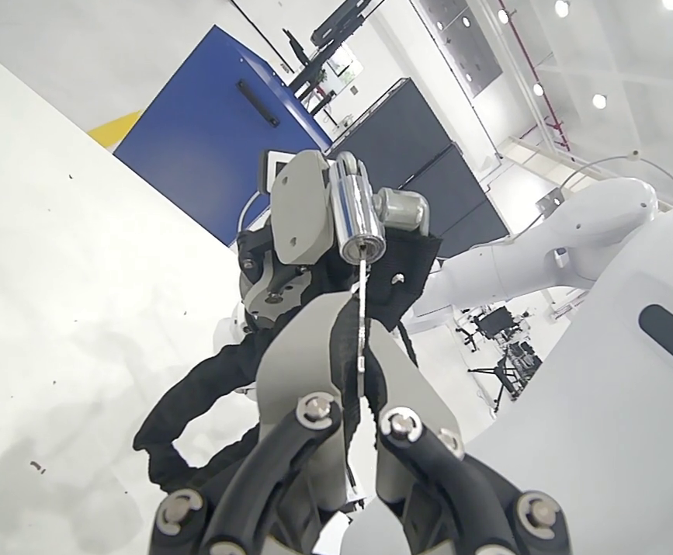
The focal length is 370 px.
Prompt: Estimate the camera's range to the lock seen at (352, 210).
Response: 0.15 m

Prompt: Which one is deeper in the image, the surface at (594, 75) or the keyhole seen at (361, 251)?
Response: the surface at (594, 75)

Prompt: Camera-to-surface at (436, 442) range?
Response: 0.08 m

